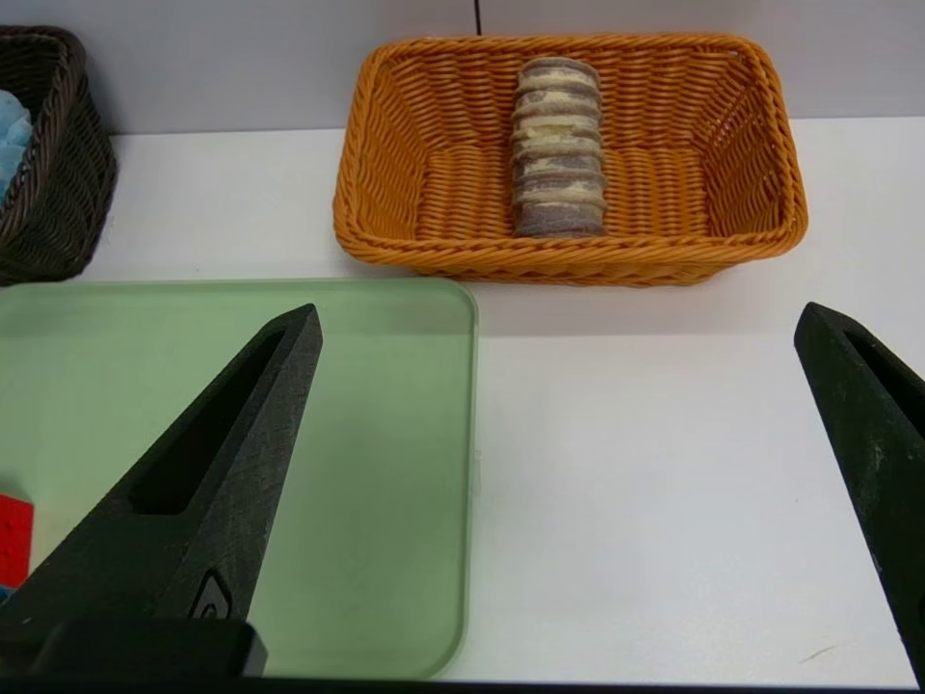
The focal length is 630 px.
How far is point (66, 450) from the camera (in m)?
0.424
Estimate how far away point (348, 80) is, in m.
0.508
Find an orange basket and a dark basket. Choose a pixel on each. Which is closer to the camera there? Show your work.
Orange basket: at (704, 196), depth ≈ 48.2 cm
Dark basket: at (32, 244), depth ≈ 43.0 cm
Comparison: 43.0 < 48.2
Closer to the camera: dark basket
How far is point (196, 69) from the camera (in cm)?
50.0
